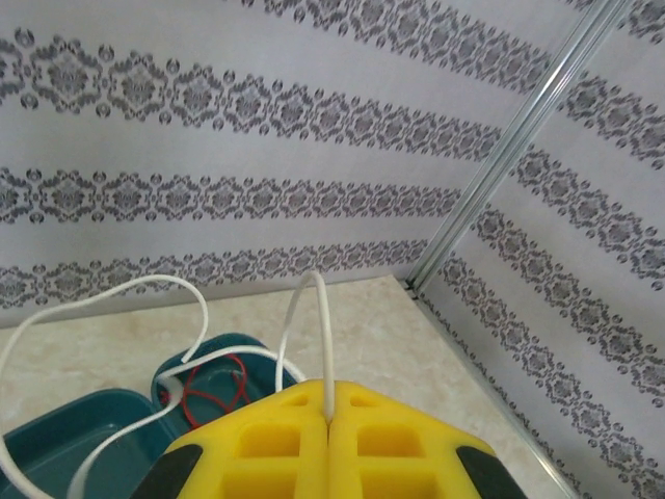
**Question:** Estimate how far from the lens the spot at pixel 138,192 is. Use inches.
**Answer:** 19.0

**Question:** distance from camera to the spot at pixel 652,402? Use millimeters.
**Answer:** 619

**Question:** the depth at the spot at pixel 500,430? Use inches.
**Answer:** 27.3

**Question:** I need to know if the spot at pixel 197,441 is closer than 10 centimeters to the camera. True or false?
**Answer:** True.

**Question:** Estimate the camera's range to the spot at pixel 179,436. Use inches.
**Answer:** 17.1

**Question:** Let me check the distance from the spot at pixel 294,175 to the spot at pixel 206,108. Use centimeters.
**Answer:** 16.5

